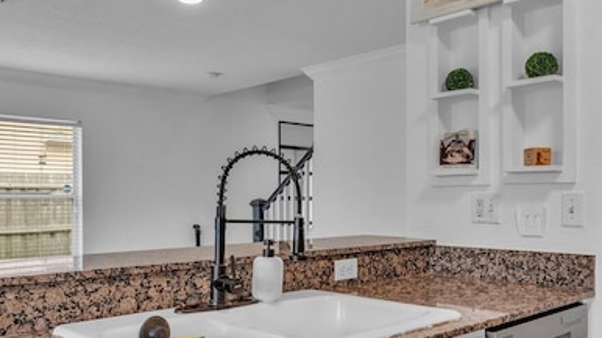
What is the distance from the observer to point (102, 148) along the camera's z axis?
636 centimetres

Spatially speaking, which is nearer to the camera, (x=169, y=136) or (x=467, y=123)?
(x=467, y=123)

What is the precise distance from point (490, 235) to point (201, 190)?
5.15 meters

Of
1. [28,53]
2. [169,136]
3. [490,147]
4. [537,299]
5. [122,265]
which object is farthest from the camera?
[169,136]

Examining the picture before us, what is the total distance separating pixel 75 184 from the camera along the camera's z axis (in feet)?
20.4

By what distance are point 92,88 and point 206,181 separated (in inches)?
66.6

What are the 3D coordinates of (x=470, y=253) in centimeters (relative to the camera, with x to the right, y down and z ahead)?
(67, 33, 239)

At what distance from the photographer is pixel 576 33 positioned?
212cm

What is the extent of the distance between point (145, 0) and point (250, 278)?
8.01 ft

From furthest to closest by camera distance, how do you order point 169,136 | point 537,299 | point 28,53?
point 169,136, point 28,53, point 537,299

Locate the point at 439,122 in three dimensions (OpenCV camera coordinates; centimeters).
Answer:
(55, -18, 244)

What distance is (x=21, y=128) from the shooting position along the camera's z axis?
5.90m

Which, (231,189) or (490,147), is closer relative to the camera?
(490,147)

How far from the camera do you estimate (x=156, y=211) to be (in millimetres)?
6748

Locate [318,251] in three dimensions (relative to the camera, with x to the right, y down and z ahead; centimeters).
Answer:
(6, 28, 206)

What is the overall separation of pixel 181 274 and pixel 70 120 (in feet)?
16.3

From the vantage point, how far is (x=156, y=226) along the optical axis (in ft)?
22.1

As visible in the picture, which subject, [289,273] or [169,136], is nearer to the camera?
[289,273]

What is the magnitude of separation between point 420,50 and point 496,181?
0.64 meters

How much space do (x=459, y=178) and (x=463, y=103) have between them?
11.6 inches

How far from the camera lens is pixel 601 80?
2.06 metres

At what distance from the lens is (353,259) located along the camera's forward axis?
2194mm

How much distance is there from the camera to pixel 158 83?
6.32 metres
